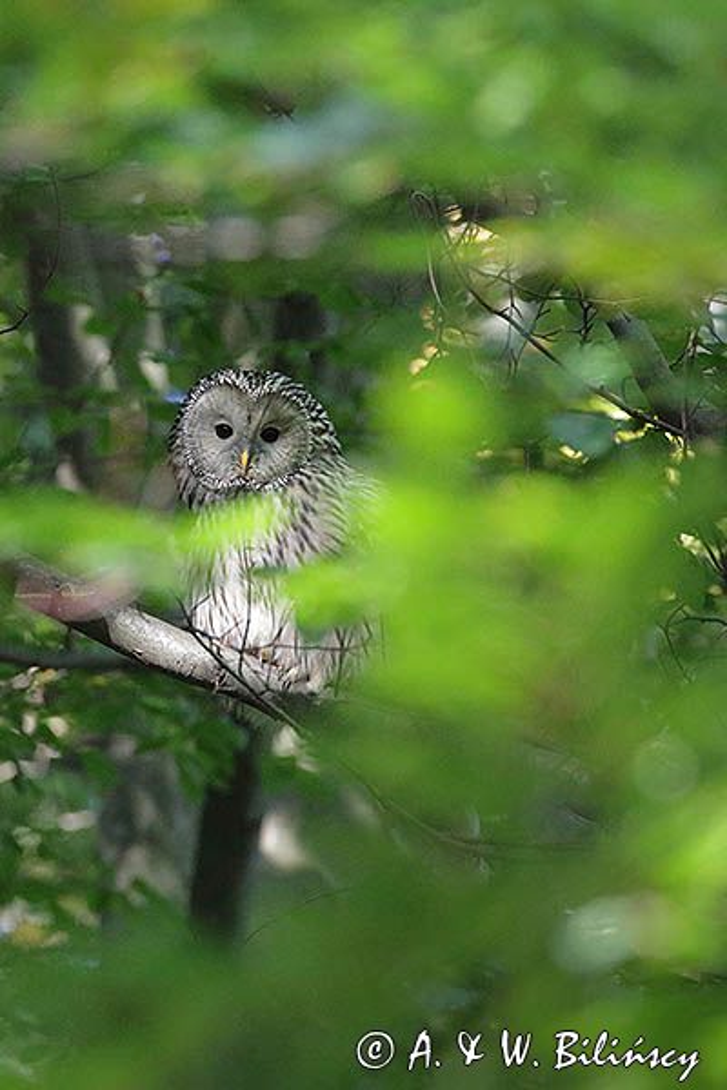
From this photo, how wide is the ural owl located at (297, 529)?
0.20 m
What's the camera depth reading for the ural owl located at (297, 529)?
3.33 m
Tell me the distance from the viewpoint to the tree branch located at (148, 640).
2.75 m
